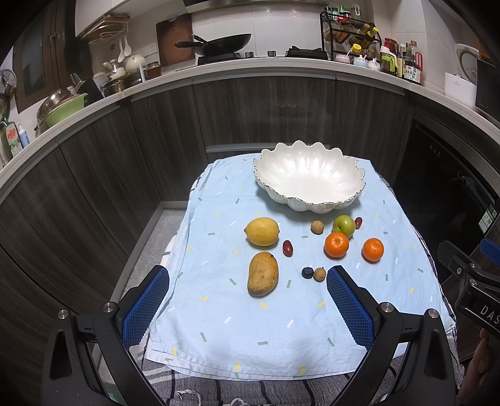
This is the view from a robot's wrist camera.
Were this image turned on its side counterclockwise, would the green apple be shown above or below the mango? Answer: above
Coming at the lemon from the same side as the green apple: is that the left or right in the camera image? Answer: right
